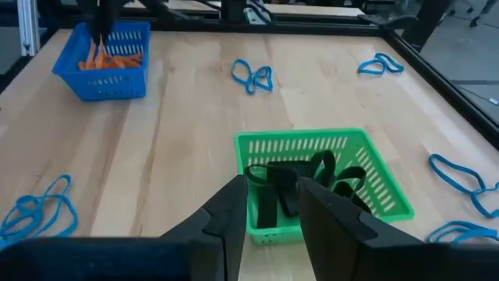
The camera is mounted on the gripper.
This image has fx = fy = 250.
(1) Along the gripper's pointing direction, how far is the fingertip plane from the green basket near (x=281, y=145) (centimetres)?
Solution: 17.1 cm
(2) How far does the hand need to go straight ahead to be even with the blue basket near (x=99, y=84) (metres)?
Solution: 0.254 m
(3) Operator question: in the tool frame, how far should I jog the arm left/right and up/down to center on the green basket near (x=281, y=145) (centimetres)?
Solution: 2.4 cm right, then 4.9 cm down
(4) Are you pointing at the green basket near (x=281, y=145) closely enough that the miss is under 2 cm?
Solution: no
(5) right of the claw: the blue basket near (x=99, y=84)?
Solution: no
